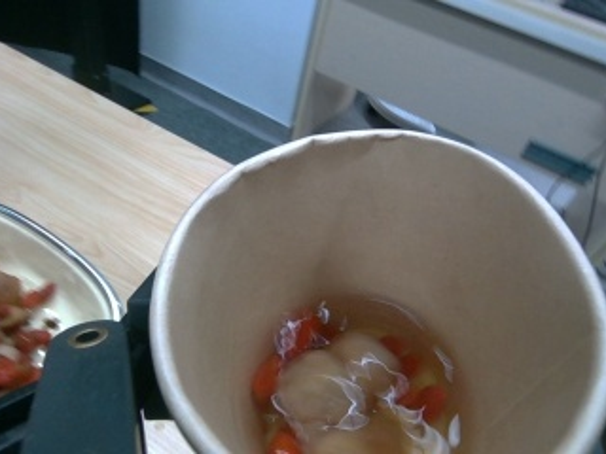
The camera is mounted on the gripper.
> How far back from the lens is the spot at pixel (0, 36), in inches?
60.1 inches, roughly.
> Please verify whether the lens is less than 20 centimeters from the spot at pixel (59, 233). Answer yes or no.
No.
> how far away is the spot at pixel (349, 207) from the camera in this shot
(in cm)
Depth: 10.9 centimeters.
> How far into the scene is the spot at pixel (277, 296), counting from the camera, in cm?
Roughly 11.5 centimeters from the viewpoint.
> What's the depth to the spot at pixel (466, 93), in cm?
About 129.7 centimeters.
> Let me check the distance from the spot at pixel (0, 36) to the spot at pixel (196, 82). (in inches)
Best guess: 27.2 inches.
